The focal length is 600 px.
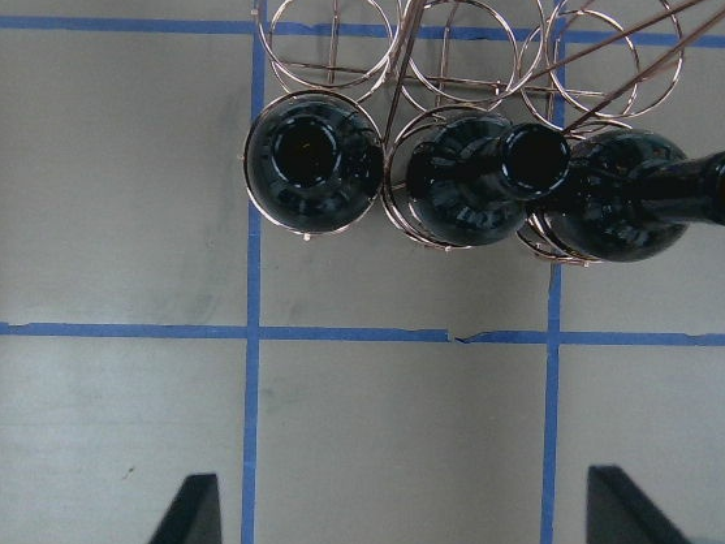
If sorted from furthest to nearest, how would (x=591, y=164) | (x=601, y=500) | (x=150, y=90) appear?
(x=150, y=90), (x=591, y=164), (x=601, y=500)

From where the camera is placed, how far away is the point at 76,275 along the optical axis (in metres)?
0.469

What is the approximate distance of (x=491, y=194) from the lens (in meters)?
0.291

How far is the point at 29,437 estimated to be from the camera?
0.473 m

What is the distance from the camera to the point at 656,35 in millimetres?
472

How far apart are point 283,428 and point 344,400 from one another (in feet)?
0.175

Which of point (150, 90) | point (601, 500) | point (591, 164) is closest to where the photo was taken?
point (601, 500)

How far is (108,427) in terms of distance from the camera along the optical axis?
1.558ft

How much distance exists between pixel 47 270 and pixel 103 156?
99 mm

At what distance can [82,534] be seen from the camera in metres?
0.478

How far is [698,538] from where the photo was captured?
19.40 inches

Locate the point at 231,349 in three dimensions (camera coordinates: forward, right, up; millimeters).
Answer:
(475, -104, -61)

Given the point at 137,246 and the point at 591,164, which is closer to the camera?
the point at 591,164

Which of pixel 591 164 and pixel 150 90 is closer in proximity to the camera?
pixel 591 164

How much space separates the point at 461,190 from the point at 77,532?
1.344 feet

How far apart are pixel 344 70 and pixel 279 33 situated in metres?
0.059

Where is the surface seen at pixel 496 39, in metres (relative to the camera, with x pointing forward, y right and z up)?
(0.468, 0.105, 0.183)

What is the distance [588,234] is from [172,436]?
34.6cm

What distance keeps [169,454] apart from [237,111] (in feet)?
0.904

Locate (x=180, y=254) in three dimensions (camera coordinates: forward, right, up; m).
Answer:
(0.471, -0.143, 0.014)

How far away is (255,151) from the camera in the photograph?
31.3cm

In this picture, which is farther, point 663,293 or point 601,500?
point 663,293

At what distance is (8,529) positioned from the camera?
0.476 meters
